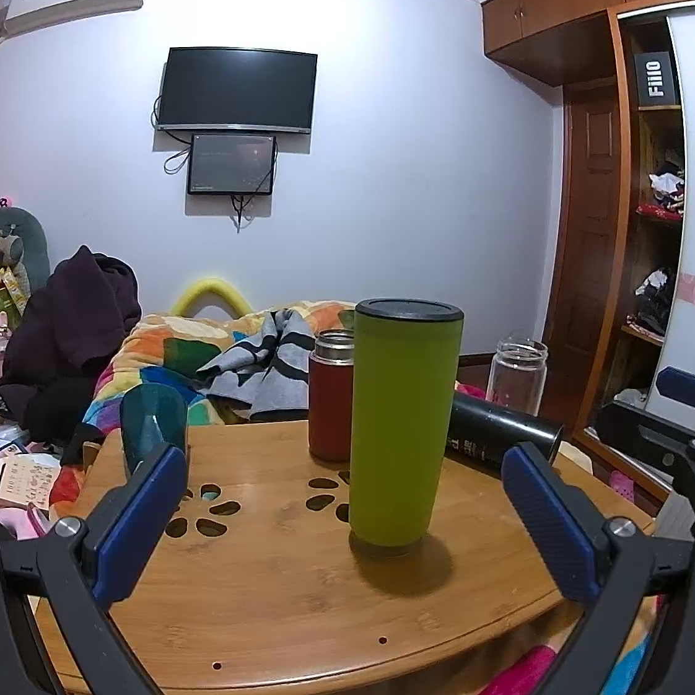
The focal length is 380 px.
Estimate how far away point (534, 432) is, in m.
0.334
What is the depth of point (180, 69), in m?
1.353
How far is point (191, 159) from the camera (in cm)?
152.9
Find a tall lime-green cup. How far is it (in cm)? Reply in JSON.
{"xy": [406, 341], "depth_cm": 20.2}
